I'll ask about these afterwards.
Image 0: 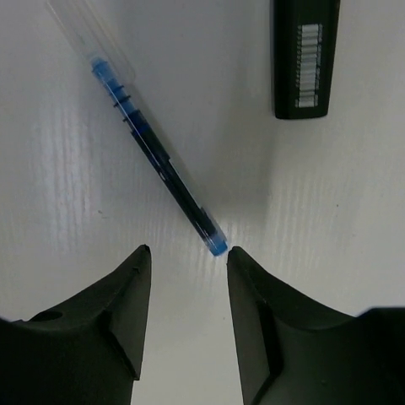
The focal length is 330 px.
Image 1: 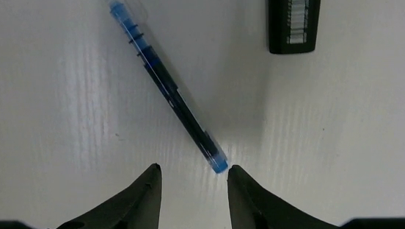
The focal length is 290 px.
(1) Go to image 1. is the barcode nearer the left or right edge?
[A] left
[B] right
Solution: [B] right
